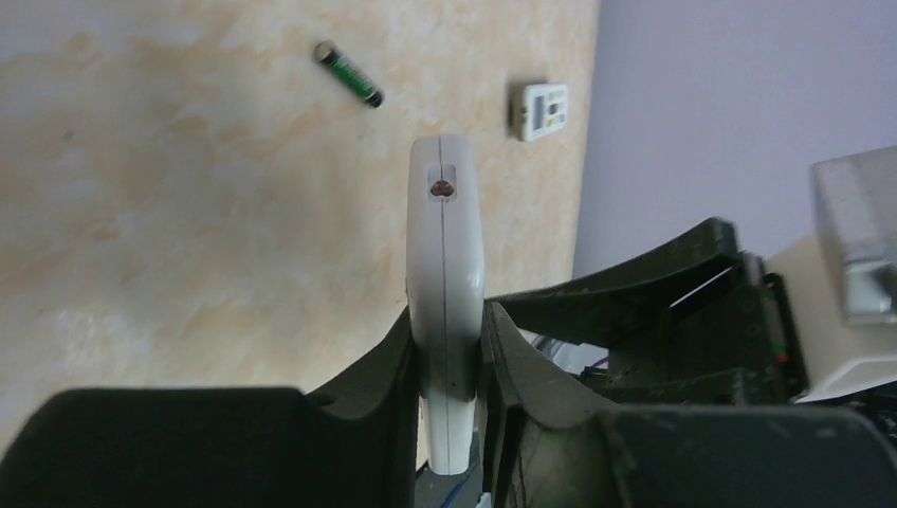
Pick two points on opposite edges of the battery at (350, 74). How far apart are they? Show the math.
Real size ≈ 4.2 cm
Endpoints: (318, 44), (380, 103)
Size in pixels = √((380 - 318)² + (103 - 44)²) = 86 px
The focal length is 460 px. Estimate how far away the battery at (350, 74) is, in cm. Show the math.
Distance = focal length · real size / size in pixels = 460 · 4.2 / 86 = 22.5 cm
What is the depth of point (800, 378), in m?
0.161
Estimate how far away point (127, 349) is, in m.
0.148
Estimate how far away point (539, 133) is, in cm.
44.0
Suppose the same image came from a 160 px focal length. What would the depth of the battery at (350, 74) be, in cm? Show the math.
Distance = focal length · real size / size in pixels = 160 · 4.2 / 86 = 7.8 cm
